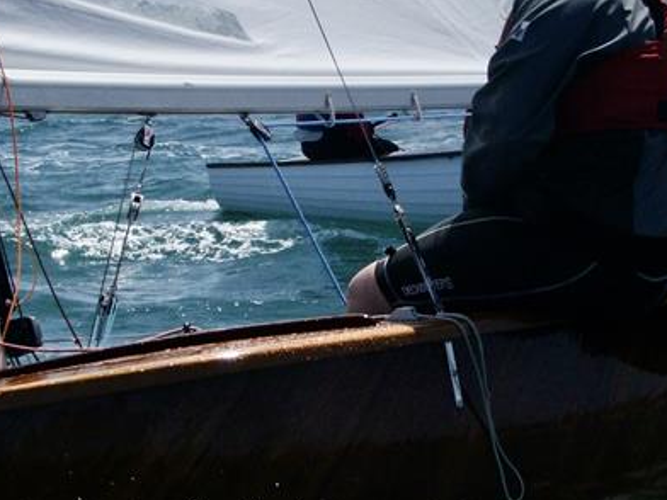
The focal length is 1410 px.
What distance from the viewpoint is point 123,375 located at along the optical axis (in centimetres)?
230

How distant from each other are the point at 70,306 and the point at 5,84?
11.5 ft

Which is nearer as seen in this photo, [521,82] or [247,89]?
[521,82]

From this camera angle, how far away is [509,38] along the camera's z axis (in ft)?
8.16

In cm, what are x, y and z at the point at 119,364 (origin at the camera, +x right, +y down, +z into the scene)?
(-35, 19, 239)

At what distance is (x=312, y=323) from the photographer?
8.45 feet

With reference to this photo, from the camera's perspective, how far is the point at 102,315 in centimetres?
403

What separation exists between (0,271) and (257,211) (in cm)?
673

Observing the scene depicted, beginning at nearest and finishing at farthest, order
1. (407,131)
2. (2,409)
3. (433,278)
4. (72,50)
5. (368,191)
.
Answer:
(2,409) → (433,278) → (72,50) → (368,191) → (407,131)

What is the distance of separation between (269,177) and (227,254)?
1.73 metres

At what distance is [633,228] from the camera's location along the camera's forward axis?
8.46 feet

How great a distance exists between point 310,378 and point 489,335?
373 millimetres

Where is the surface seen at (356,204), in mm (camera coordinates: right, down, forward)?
(162, -317, 9919)

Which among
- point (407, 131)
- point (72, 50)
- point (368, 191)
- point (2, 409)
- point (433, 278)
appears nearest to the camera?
point (2, 409)

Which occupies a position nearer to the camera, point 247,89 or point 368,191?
point 247,89

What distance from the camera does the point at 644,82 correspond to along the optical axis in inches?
98.2

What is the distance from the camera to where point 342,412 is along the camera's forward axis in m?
2.49

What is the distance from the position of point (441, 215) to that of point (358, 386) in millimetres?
7305

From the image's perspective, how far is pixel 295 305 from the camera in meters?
6.75

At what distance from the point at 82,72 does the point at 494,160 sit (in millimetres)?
1308

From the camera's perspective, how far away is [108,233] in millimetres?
8856

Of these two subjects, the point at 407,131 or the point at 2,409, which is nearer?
the point at 2,409

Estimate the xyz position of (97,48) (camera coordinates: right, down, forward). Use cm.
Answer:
(-59, -51, 357)
